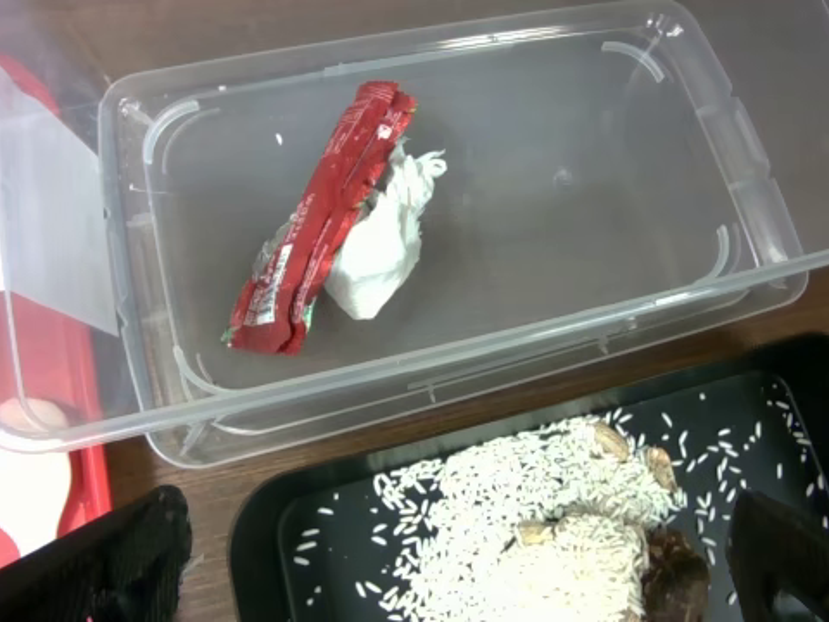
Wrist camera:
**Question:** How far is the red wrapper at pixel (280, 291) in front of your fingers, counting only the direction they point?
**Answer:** I'd say 12.0 cm.

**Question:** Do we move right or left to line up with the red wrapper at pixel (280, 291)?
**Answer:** The answer is left.

